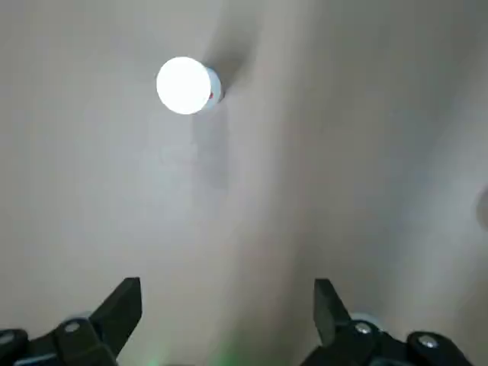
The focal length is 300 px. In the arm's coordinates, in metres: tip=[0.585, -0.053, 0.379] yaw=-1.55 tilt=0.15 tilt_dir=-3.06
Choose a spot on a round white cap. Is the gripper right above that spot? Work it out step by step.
Round white cap: pixel (184, 87)
Going straight down, the gripper lands at: (242, 158)
Error right in the image ~ -0.059 m
Error up in the image ~ 0.109 m
Image right, in the arm's axes = (cos(yaw), sin(yaw)) = (cos(-1.55), sin(-1.55)) = (0.021, -1.000)
Image up, in the arm's axes = (-sin(yaw), cos(yaw)) = (1.000, 0.021)
Move = error right * image right + error up * image up = -0.059 * (0.021, -1.000) + 0.109 * (1.000, 0.021) = (0.108, 0.061) m
Goal = tip + move = (0.585, -0.053) + (0.108, 0.061) = (0.693, 0.008) m
Distance to move = sqrt(0.108**2 + 0.061**2) = 0.124 m
Lined up (within 0.02 m)? 0.124 >= 0.02, so no
